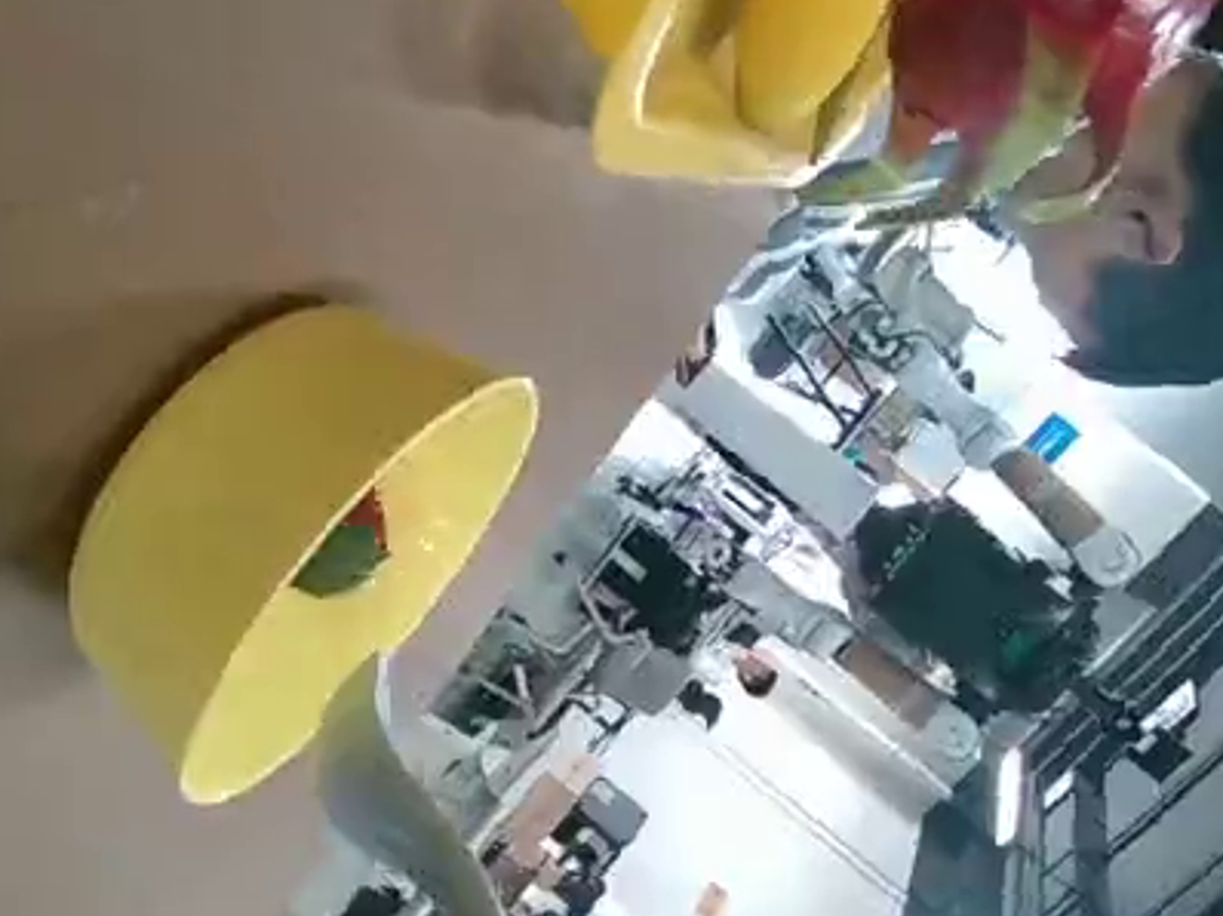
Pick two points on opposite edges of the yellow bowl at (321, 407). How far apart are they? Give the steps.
Real size: about 9.4 cm
Edge pixels: (121, 694), (445, 353)
Size in the image = sqrt((445 - 121)^2 + (694 - 353)^2) = 470 px
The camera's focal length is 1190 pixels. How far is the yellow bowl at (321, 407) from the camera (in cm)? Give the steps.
Distance = focal length * real size / size in the image = 1190 * 9.4 / 470 = 23.8 cm
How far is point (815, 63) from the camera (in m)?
0.317
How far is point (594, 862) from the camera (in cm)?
273.9
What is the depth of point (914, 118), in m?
0.352
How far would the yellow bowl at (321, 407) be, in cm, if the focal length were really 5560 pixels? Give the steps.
Distance = focal length * real size / size in the image = 5560 * 9.4 / 470 = 111.2 cm
